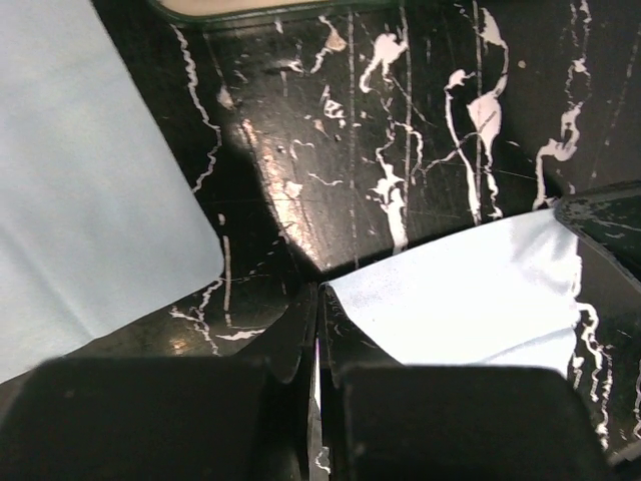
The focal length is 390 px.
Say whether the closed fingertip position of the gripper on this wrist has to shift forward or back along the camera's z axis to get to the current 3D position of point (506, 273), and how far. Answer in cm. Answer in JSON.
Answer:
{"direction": "forward", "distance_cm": 2.8}

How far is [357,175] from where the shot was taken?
0.467 feet

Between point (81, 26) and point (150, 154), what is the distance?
3.7 centimetres

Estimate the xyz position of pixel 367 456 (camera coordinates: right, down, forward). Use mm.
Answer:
(4, 17, 30)

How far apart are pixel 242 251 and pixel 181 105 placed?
5.1 cm

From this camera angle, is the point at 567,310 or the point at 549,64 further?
the point at 567,310

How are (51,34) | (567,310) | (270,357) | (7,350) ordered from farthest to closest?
1. (567,310)
2. (7,350)
3. (51,34)
4. (270,357)

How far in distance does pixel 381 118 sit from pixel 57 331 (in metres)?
0.13

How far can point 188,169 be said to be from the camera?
0.410 ft

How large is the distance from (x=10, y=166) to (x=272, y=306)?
0.09m

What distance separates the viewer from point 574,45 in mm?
151

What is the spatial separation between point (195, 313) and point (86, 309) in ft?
0.12

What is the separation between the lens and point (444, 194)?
0.16 m

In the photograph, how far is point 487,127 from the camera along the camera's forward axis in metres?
0.15

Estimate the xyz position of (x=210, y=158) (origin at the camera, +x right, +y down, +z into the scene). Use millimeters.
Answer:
(-36, -28, 126)

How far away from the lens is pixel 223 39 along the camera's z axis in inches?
4.56

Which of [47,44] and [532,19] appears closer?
[47,44]

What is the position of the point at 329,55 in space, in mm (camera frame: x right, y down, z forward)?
(2, -61, 126)

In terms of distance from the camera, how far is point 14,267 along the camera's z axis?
0.12m

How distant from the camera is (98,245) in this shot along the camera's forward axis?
12.4 centimetres

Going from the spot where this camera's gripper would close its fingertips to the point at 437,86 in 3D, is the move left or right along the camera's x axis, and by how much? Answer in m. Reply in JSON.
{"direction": "right", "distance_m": 0.043}

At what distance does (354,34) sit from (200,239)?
0.09m

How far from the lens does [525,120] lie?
6.12 inches

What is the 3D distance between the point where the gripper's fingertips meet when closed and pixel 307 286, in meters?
0.007

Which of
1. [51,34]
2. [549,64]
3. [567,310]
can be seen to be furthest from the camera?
[567,310]

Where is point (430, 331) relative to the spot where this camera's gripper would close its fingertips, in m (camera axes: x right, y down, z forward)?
(0.051, 0.020, 0.026)

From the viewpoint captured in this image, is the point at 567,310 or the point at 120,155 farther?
the point at 567,310
